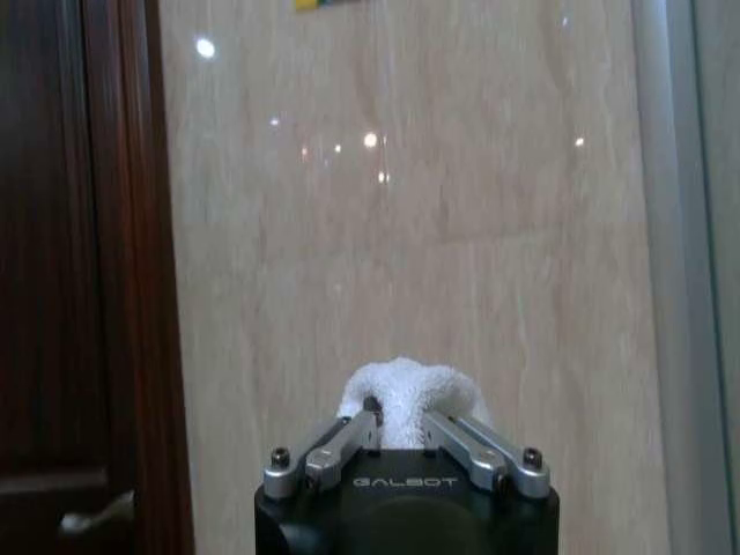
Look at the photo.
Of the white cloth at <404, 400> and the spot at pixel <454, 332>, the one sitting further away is the spot at pixel <454, 332>.
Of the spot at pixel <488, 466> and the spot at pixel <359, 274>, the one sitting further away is the spot at pixel <359, 274>.
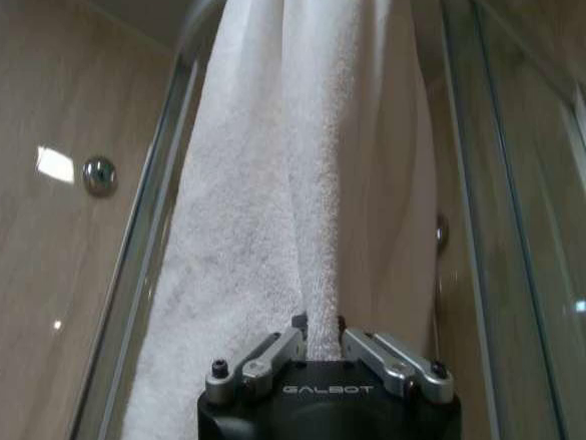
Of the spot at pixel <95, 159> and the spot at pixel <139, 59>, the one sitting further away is the spot at pixel <139, 59>.
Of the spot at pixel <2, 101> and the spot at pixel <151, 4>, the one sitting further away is the spot at pixel <151, 4>.
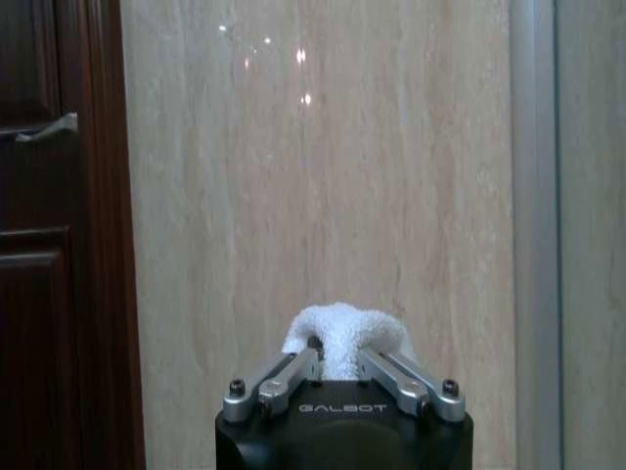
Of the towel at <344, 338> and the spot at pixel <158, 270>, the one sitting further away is the spot at pixel <158, 270>.
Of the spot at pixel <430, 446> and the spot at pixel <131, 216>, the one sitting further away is the spot at pixel <131, 216>.
